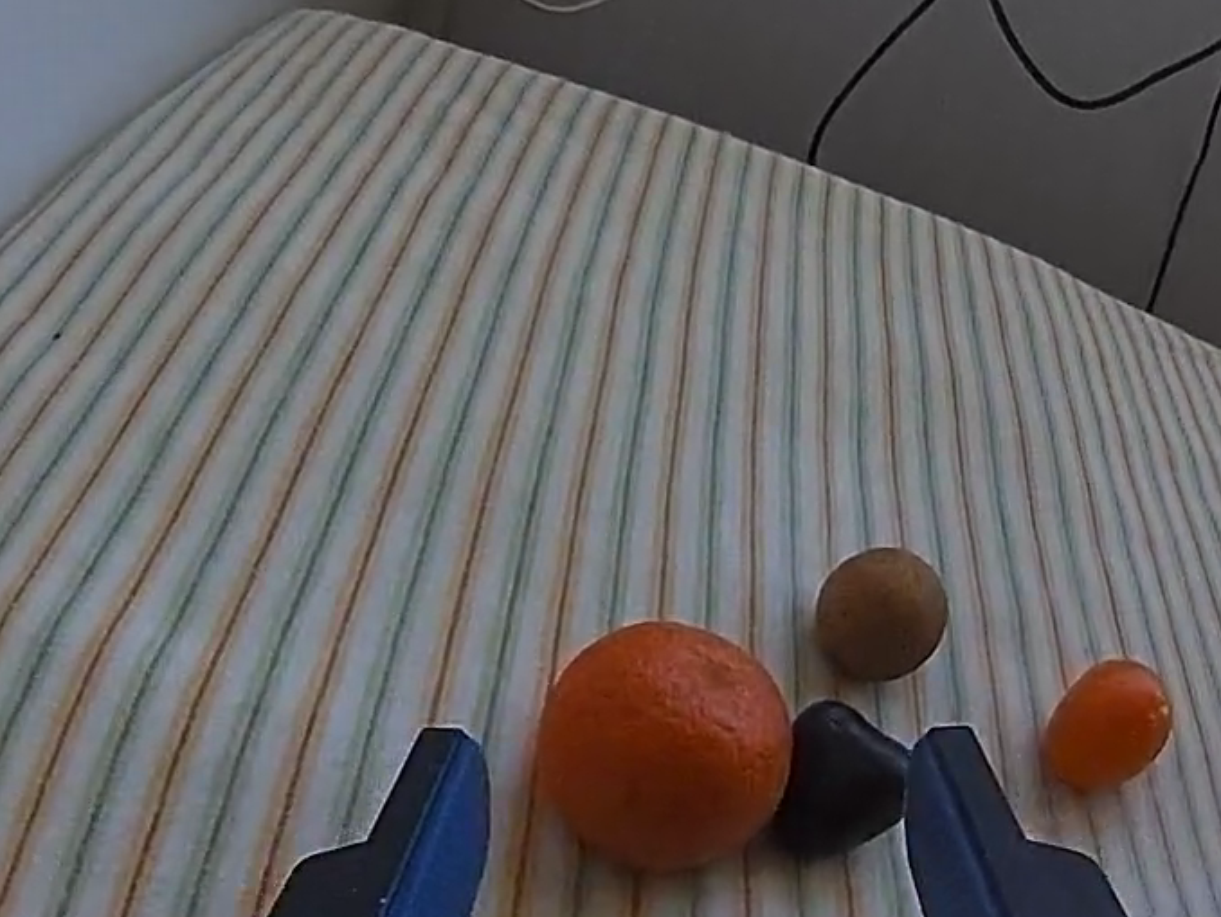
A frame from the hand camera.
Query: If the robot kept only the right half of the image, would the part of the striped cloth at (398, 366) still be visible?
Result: no
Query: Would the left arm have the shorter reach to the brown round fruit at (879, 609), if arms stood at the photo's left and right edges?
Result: no
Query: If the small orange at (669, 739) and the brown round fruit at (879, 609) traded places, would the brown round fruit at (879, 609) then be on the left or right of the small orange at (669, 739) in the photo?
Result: left
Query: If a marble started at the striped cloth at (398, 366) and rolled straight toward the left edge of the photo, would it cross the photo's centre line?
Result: no
